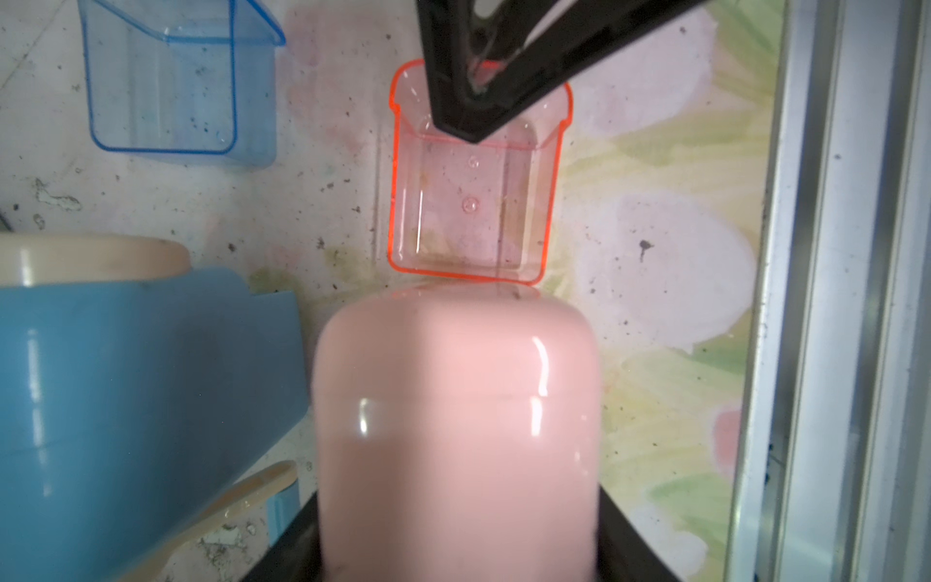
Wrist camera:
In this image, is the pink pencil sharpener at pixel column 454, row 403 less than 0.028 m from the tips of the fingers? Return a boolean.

false

